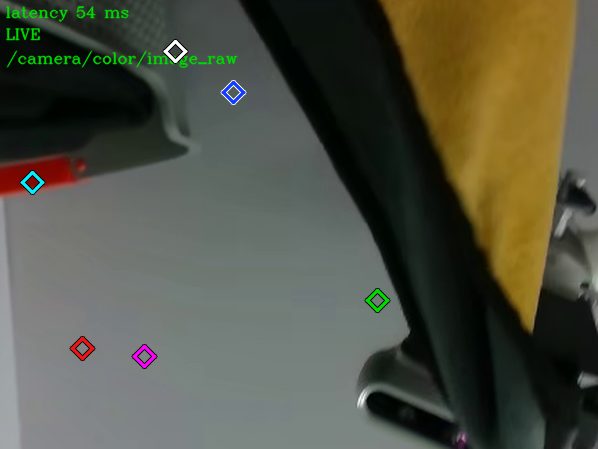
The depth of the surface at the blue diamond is 77.7 cm.
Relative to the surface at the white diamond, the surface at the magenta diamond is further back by 17.4 cm.
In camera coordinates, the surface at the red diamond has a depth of 77.2 cm.
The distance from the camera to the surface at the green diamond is 73.7 cm.
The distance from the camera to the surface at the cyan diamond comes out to 69.4 cm.
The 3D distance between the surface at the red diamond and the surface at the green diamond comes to 27.6 cm.
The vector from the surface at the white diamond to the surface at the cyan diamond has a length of 19.0 cm.
